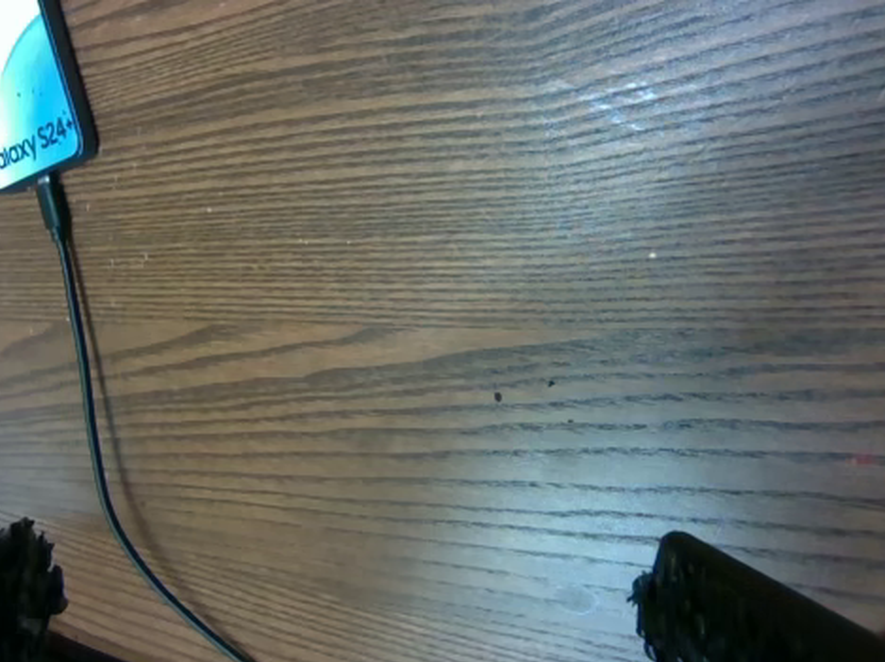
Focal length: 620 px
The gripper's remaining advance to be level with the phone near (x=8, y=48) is 0.212 meters.
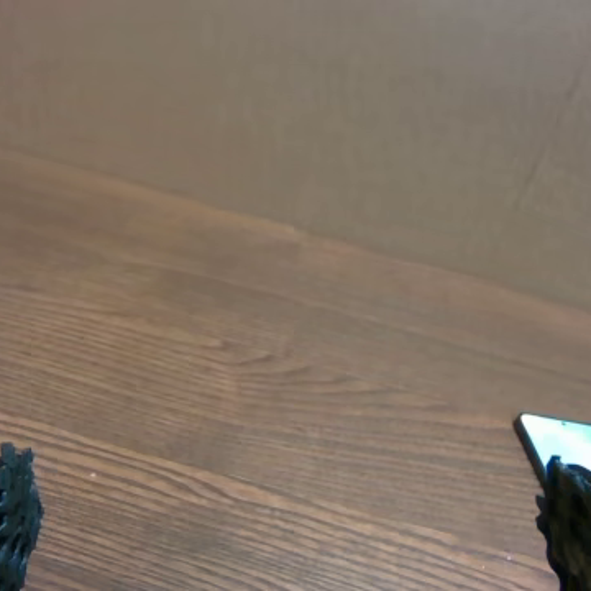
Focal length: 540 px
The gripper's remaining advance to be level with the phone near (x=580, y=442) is 0.227 meters.
